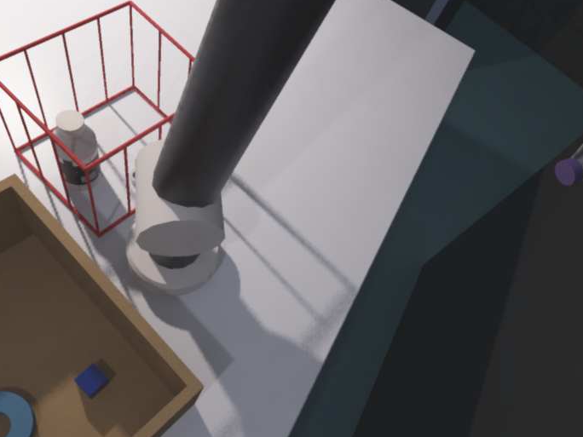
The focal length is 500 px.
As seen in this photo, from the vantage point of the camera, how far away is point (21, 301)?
1.944ft

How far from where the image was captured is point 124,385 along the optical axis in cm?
57.7

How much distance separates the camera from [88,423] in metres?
0.55

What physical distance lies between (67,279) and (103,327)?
75mm

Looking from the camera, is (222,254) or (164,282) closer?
(164,282)

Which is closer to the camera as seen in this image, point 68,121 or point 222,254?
point 68,121

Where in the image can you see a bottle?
[80, 146]

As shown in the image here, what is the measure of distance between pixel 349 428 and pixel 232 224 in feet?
3.07

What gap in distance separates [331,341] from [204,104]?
0.40m

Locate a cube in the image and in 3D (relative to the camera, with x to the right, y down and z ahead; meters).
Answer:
(92, 381), at (-0.214, 0.175, 0.549)

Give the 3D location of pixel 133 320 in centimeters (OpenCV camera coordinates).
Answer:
(-15.5, 10.0, 49.8)

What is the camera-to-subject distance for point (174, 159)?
0.44 metres

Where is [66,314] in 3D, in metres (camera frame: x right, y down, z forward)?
(-0.264, 0.113, 0.597)

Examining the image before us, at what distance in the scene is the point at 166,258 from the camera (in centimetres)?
59.4

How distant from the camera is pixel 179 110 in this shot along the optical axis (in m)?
0.40

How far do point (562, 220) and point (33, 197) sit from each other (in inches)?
34.72

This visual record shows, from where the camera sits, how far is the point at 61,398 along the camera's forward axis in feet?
1.83

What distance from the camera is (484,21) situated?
8.091ft
